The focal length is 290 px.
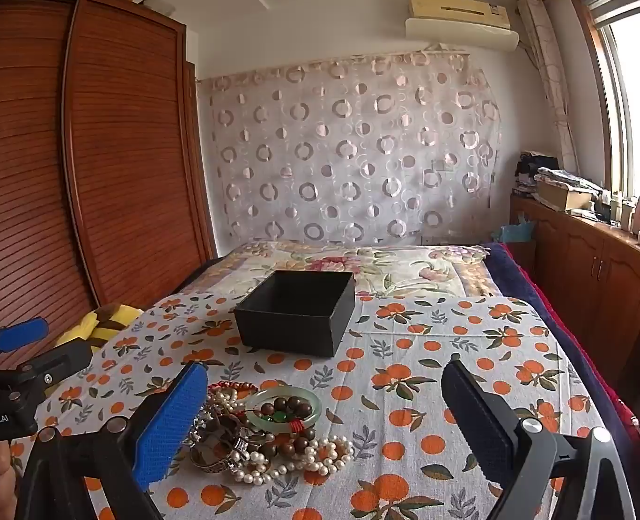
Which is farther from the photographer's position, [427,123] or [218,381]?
[427,123]

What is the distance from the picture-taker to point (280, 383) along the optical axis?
293 mm

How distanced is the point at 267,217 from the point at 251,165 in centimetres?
45.6

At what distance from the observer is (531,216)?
1582 millimetres

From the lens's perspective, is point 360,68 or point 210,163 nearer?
point 360,68

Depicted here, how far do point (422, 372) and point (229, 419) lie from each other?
0.204 meters

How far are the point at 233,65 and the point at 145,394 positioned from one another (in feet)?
8.321

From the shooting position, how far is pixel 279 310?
0.439 meters

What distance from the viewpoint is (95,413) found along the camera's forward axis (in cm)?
23.3

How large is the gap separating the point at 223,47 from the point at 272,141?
1071 millimetres

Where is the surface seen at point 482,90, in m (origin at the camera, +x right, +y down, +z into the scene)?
(1.214, -1.328, 1.658)

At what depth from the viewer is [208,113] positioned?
6.958 feet

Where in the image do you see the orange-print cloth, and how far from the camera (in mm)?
(421,506), 141 mm

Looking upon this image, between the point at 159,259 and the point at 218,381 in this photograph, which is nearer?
the point at 218,381

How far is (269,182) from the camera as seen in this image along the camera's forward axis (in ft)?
7.405

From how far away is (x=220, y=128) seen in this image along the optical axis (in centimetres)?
215.8

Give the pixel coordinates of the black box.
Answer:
[295, 311]

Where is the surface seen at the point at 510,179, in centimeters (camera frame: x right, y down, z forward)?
(148.4, -66.3, 184.6)

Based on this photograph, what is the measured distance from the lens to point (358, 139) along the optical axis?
6.618 feet

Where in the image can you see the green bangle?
(283, 410)
